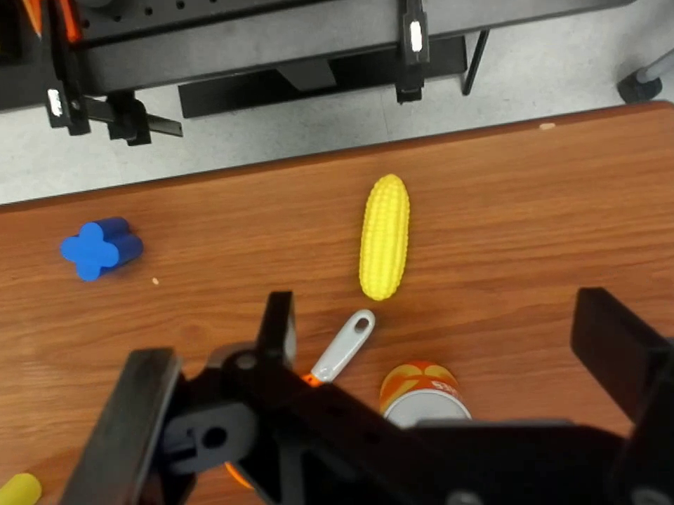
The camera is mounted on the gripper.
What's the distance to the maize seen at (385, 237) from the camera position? Roughly 35.3 centimeters from the viewpoint.
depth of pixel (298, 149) It's roughly 117.3 centimeters from the lens.
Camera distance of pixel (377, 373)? It's about 40.6 centimeters away.
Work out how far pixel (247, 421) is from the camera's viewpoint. Estimated at 11.0 centimeters.
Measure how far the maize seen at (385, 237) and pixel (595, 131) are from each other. Around 16.7 centimeters.
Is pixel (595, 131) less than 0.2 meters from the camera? No.
